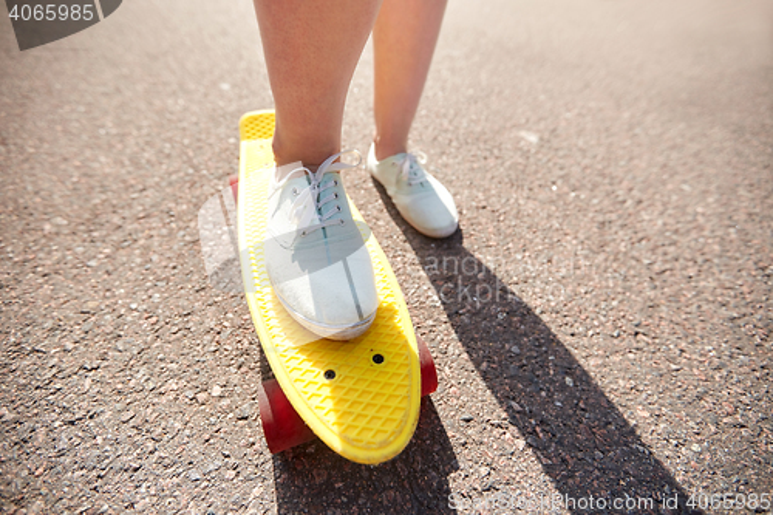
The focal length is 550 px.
Point (408, 262) and point (91, 404): which of them is farther from the lens?
=> point (408, 262)
Estimate depth: the yellow skateboard. (Unit: inches) No need to be exact.
=> 22
What's the distance from my viewpoint to the white sneaker at (319, 252), in inches? No need to be exact.
=> 23
Give me the range from the camera to point (296, 337). (Unit: inches) No need to be exact.
=> 23
What is the Euclidean distance between the white sneaker at (319, 252) and the yellow skateboard at (316, 365), in inches? No need to be exact.
=> 5
